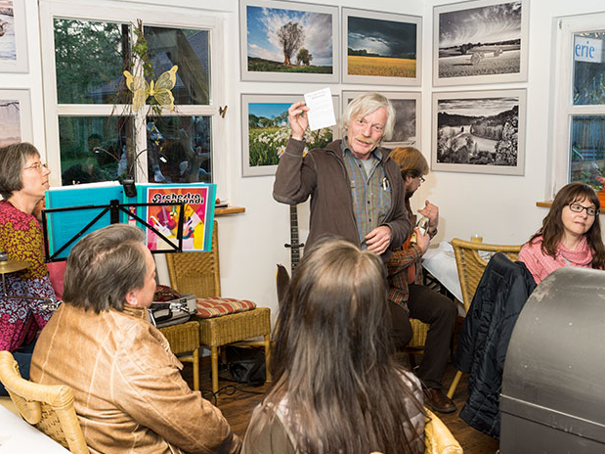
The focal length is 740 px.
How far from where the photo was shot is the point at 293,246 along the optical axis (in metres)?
4.51

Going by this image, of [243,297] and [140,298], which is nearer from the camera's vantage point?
[140,298]

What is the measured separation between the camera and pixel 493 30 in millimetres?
4906

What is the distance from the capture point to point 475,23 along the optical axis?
500 centimetres

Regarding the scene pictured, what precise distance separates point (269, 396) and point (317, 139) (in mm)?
3569

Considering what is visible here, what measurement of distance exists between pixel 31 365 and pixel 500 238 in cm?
359

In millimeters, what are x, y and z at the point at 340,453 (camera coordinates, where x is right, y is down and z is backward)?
(73, 435, -1414)

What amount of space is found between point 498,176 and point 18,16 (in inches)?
124

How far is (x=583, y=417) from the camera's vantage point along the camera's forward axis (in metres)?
1.80

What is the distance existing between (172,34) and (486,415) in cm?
273

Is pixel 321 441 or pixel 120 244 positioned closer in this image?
pixel 321 441

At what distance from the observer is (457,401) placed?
396cm

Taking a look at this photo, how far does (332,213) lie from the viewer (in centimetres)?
326

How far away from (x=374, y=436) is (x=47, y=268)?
2142 mm

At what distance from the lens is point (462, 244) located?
368 centimetres

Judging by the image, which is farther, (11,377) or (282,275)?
(282,275)

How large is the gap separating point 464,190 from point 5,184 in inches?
127

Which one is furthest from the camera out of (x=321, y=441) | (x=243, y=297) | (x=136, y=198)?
(x=243, y=297)

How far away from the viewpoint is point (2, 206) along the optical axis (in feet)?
9.56

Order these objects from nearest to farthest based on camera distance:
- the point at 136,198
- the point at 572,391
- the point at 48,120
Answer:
1. the point at 572,391
2. the point at 136,198
3. the point at 48,120

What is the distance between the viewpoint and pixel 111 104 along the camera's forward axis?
4.12 meters

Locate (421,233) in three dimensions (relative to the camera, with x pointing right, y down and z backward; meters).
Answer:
(0.68, 0.04, -4.20)

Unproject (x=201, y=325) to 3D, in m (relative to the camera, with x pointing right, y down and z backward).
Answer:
(-0.55, 0.53, -4.01)
